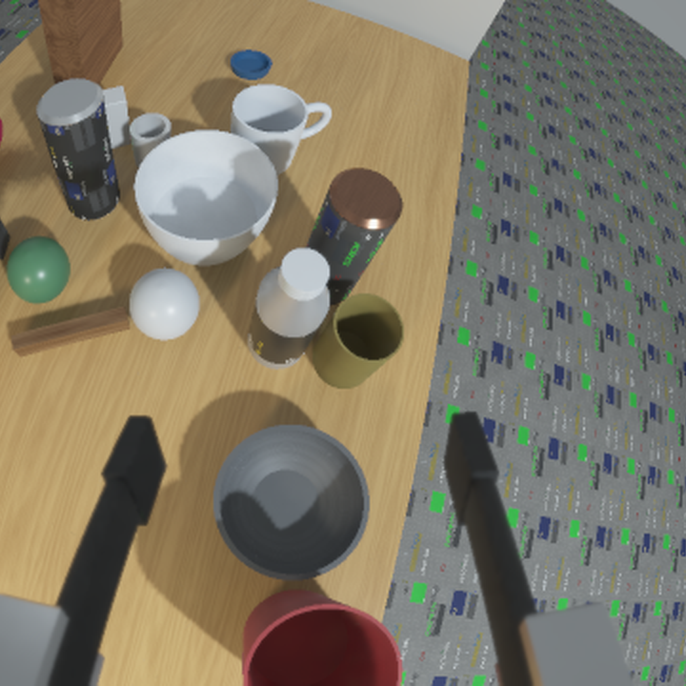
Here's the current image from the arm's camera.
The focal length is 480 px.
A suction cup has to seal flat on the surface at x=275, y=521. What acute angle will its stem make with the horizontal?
89°
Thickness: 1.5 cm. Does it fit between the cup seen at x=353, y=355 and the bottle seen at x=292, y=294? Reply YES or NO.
NO
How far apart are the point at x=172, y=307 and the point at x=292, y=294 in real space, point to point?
10.5 cm
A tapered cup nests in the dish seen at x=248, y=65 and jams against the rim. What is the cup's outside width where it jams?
4.3 cm
